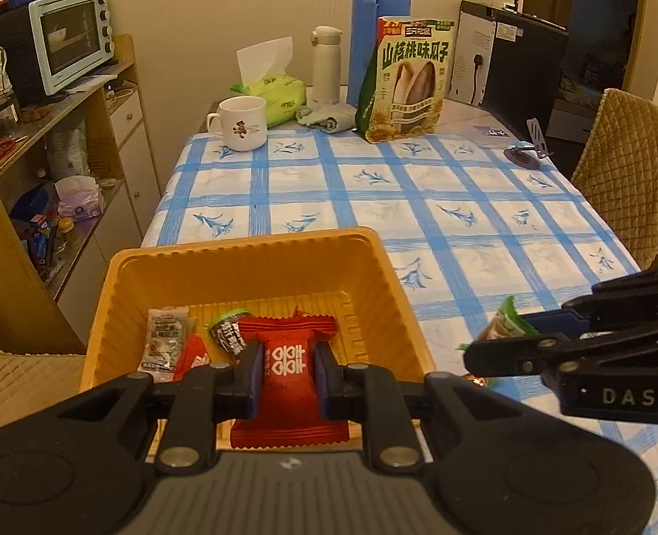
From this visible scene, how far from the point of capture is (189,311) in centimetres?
37.0

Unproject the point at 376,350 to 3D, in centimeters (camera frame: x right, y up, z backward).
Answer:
(4.4, -7.6, -33.8)

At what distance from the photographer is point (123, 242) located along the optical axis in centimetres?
113.3

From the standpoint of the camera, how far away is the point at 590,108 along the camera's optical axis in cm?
267.4

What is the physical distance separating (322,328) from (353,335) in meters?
0.216

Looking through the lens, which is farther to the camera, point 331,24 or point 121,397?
point 331,24

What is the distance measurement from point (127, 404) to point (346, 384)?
0.058 meters

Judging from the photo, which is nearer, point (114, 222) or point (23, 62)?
point (23, 62)

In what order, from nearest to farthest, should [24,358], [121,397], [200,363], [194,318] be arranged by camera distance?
1. [121,397]
2. [200,363]
3. [194,318]
4. [24,358]

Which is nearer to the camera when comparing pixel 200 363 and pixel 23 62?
pixel 200 363

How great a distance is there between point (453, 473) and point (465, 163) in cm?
68.6

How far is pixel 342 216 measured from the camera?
508mm

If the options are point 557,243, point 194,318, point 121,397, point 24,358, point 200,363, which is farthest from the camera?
point 24,358

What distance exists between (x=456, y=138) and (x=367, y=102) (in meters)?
0.231

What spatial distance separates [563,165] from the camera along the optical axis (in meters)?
2.574

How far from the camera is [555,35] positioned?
0.874m

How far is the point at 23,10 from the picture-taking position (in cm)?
54.4

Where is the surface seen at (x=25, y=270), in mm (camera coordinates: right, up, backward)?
(-655, -11, -621)

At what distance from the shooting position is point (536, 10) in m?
1.968

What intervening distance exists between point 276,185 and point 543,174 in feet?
1.764

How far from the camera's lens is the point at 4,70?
2.022 feet

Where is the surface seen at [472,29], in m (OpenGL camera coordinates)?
(0.511, 0.795, -1.025)

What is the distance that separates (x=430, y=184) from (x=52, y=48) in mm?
1055
